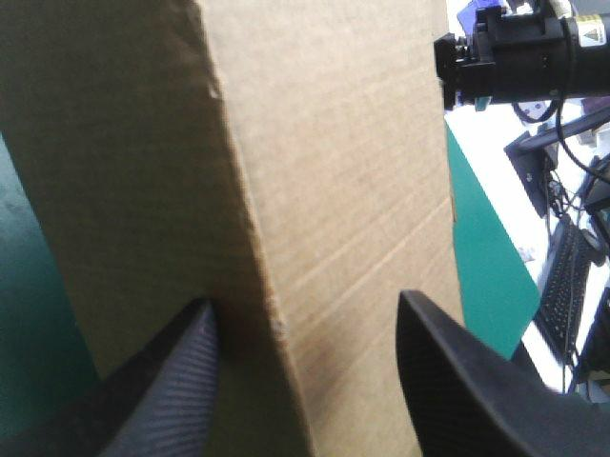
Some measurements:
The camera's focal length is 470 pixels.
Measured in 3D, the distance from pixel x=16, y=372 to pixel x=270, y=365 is 27cm.
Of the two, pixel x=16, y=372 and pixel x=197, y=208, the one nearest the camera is pixel x=197, y=208.
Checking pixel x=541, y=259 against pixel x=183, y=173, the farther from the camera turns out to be pixel x=541, y=259.
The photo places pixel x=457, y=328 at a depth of 9cm.
